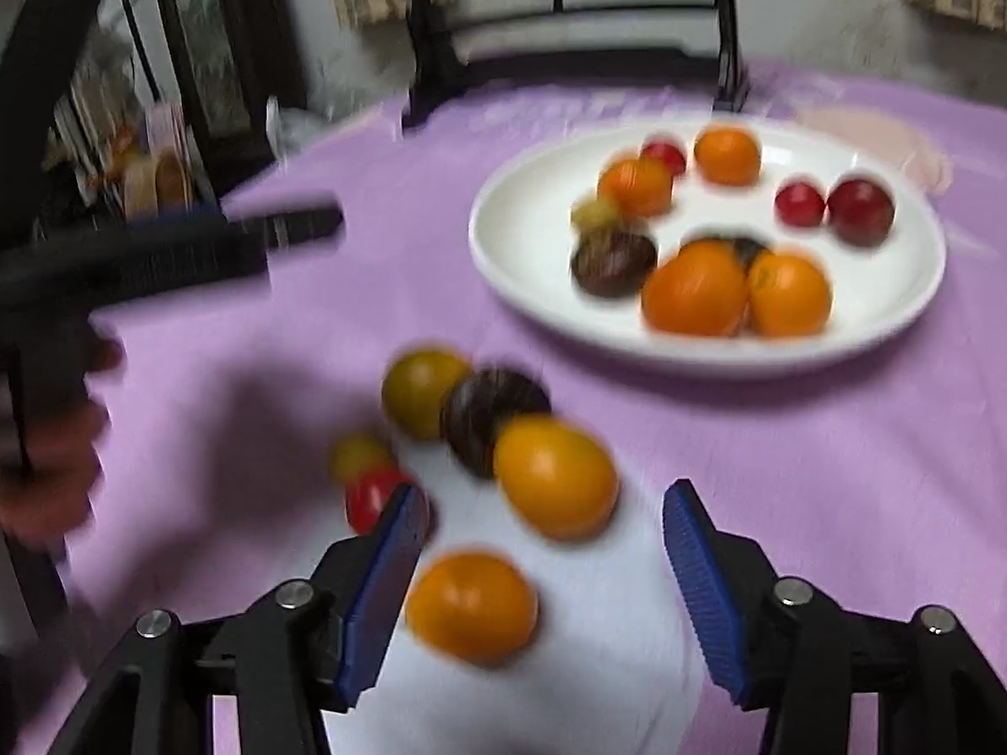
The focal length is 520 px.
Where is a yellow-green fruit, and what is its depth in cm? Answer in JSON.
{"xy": [419, 378], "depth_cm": 19.6}
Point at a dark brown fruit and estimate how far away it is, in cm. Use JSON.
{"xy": [490, 397], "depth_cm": 18.1}
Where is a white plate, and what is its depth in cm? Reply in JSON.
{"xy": [522, 241], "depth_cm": 28.9}
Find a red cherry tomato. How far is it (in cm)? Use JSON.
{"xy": [664, 149], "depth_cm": 31.6}
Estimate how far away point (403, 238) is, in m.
0.34
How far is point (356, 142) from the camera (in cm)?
51.1
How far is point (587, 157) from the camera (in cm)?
34.1
